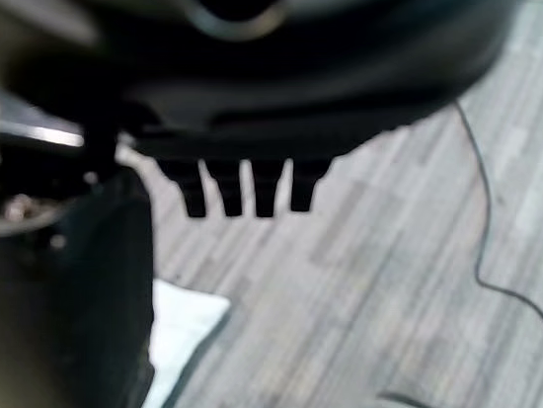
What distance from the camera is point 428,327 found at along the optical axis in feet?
1.638

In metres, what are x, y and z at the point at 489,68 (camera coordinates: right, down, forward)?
(0.044, -0.028, 0.064)

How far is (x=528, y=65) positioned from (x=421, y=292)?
0.570m

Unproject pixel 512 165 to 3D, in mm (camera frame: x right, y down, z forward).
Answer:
(465, -73, 593)

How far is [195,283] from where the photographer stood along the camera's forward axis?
2.068ft

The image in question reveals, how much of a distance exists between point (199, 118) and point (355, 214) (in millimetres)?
591

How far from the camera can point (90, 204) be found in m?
0.076

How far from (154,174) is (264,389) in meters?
0.581

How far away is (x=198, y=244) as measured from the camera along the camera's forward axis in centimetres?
67.1

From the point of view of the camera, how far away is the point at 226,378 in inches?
20.84

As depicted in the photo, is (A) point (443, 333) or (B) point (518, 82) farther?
(B) point (518, 82)

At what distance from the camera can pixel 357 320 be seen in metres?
0.528

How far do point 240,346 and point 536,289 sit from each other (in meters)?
0.513

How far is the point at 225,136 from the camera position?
68mm

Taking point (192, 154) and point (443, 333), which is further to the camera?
point (443, 333)

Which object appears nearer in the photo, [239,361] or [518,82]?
[239,361]

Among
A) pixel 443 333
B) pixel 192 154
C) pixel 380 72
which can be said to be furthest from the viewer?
pixel 443 333

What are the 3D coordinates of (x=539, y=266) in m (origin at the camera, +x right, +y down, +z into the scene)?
(0.449, 0.105, 0.505)

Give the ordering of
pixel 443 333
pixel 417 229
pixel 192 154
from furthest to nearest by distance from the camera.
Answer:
pixel 417 229 > pixel 443 333 > pixel 192 154

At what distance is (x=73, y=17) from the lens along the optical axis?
44 millimetres

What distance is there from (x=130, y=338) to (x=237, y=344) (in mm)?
509

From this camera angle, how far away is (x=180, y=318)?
0.545m

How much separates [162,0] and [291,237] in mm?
596
